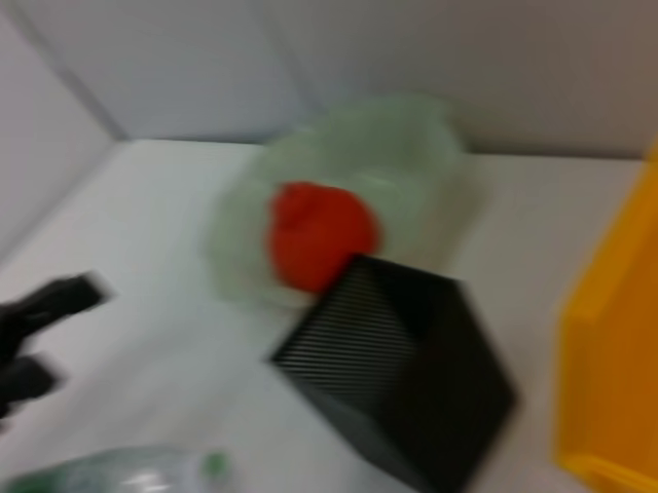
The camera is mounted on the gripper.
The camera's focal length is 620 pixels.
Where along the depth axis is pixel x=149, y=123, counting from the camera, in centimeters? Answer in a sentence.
The camera is separated from pixel x=149, y=123 by 87.7 cm.
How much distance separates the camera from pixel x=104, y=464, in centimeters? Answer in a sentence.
The range from the camera to pixel x=104, y=464 is 48.1 cm.
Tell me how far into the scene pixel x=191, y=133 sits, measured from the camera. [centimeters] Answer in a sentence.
Looking through the camera, pixel x=191, y=133 is about 83.3 cm away.
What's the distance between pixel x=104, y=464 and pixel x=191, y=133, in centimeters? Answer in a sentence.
The distance separating pixel x=104, y=464 and pixel x=191, y=133 is roughly 47.6 cm.
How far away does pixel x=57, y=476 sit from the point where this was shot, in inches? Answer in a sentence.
Looking through the camera, pixel x=57, y=476 is about 19.6 in away.
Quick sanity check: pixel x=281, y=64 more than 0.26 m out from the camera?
yes
